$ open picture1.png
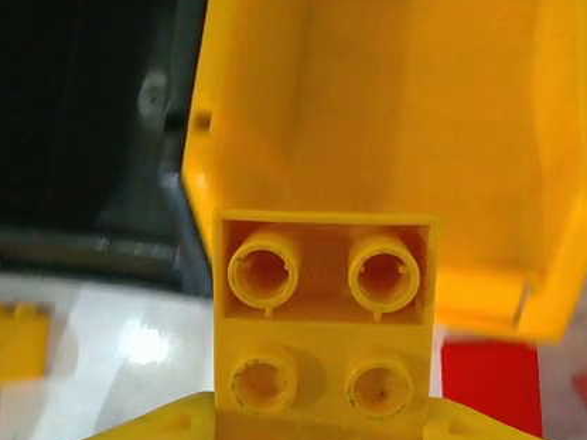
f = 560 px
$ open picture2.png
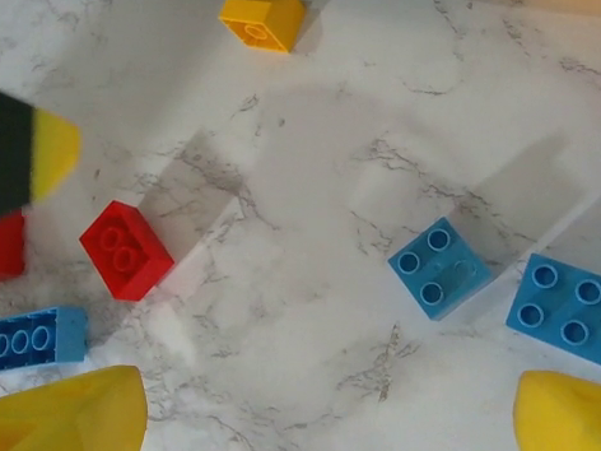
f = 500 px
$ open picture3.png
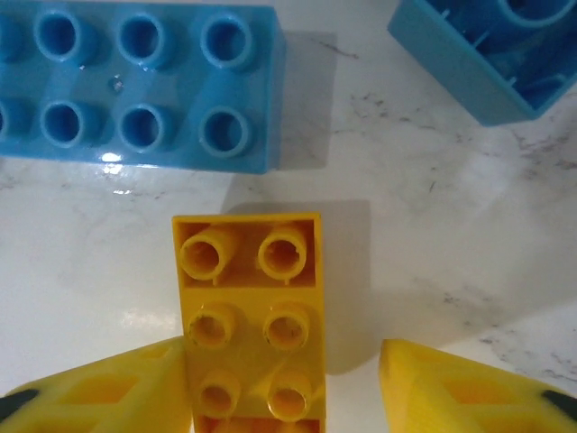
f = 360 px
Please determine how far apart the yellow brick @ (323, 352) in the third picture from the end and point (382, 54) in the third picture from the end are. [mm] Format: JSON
{"answer_mm": 189}
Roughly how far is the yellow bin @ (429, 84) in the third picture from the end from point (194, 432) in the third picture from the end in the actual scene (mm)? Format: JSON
{"answer_mm": 190}
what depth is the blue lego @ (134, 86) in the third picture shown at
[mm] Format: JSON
{"answer_mm": 68}
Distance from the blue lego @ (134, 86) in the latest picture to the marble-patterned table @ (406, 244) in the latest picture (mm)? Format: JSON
{"answer_mm": 71}
